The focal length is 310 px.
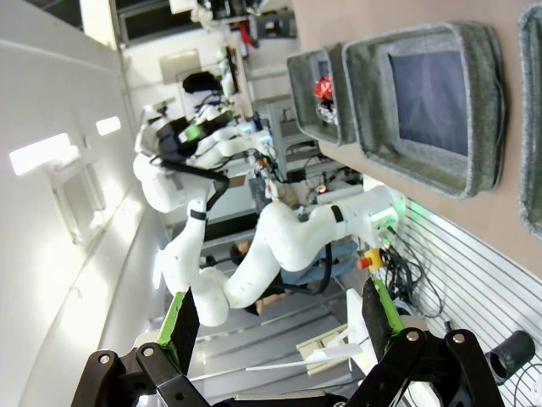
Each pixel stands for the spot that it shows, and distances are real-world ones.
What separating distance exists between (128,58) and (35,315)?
5521 mm

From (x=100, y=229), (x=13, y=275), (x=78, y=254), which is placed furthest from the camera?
(x=100, y=229)

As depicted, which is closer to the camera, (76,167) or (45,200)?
(45,200)

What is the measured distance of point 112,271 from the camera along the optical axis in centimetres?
302.2

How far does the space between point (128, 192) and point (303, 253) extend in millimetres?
4188

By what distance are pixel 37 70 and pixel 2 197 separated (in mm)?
1442

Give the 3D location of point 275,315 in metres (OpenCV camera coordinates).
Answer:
(0.088, 1.529, 4.386)

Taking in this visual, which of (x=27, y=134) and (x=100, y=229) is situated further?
(x=100, y=229)

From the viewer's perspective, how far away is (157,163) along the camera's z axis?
0.673 metres

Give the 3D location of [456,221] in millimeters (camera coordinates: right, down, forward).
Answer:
(311, 18, 453)

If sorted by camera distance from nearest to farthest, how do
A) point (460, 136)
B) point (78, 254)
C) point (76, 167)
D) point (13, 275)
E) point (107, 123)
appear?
1. point (460, 136)
2. point (13, 275)
3. point (78, 254)
4. point (76, 167)
5. point (107, 123)

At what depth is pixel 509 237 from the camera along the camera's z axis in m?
0.339

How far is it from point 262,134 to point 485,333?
1922 millimetres

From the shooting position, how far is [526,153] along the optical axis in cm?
22.0

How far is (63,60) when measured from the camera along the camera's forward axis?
271.1cm

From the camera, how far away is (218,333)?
4.221m

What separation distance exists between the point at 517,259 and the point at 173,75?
651.8 centimetres

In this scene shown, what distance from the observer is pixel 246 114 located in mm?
2243

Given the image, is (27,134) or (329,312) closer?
(27,134)

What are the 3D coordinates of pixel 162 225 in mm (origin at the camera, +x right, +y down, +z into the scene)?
(-2137, 286, 5922)

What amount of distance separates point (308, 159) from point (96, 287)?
2.272 meters

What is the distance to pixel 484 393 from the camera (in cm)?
6.3

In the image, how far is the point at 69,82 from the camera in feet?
9.341
